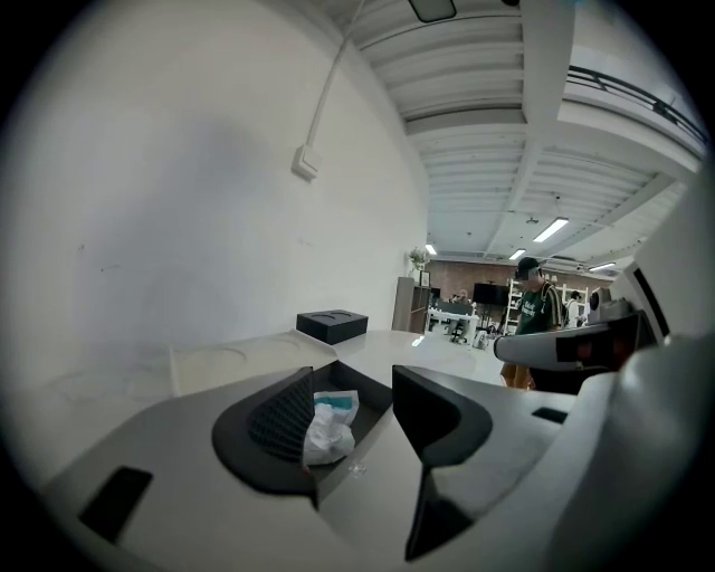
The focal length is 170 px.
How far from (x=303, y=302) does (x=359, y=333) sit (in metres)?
0.24

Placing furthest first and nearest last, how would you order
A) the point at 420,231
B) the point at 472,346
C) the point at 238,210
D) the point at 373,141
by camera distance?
the point at 472,346 > the point at 420,231 > the point at 373,141 > the point at 238,210

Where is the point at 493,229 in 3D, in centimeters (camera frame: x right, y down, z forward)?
(327.4, -137.8, 328.8)

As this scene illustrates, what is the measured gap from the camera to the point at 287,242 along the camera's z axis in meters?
0.50

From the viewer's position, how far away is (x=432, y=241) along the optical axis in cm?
465.4

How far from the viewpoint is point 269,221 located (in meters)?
0.44

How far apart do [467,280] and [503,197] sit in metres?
2.89

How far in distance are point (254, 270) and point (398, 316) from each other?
3.773 feet

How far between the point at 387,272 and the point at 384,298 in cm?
19.0

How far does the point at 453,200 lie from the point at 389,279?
2599 mm

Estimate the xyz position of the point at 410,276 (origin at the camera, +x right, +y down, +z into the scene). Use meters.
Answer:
(0.489, -0.095, 1.483)

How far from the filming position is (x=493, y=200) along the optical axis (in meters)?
2.28

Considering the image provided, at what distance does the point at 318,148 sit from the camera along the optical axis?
52.6cm

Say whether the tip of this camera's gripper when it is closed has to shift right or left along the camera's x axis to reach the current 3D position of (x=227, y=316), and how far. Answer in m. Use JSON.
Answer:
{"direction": "left", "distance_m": 0.339}

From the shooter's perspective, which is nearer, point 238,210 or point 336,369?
point 336,369

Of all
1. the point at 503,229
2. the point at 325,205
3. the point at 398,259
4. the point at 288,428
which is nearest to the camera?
the point at 288,428

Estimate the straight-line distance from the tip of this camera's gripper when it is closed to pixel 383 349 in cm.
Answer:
45.8

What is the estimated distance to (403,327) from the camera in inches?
51.96

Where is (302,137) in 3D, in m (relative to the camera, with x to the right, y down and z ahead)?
(-0.188, -0.519, 0.460)

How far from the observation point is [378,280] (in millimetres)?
1053

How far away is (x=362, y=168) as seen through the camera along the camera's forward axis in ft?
2.52

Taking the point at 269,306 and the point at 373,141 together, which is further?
the point at 373,141

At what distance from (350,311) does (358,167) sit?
72.6cm

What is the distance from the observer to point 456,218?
10.622ft

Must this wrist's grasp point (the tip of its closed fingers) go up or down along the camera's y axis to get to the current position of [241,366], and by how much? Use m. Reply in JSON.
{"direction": "down", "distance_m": 0.062}

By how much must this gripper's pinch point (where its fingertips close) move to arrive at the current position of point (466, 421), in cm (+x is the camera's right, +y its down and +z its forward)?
(2.7, -1.0, -7.0)

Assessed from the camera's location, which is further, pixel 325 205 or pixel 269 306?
pixel 325 205
